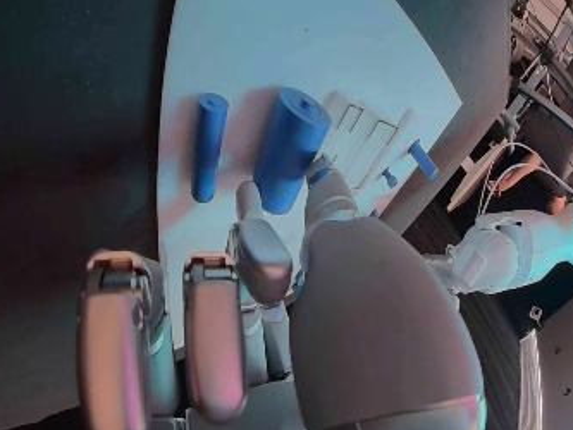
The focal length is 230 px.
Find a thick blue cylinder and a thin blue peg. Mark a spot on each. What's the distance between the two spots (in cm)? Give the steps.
Thick blue cylinder: at (295, 145), depth ≈ 11.8 cm
Thin blue peg: at (209, 145), depth ≈ 10.3 cm
Gap in the image plane ≈ 4.2 cm
Depth gap = 11.8 - 10.3 = 1.5 cm
Distance = √(gap in the image plane² + depth gap²) = √(4.2² + 1.5²) = 4.5 cm
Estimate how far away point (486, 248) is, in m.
0.302
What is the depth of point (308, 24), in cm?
10.1
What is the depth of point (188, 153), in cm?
11.5
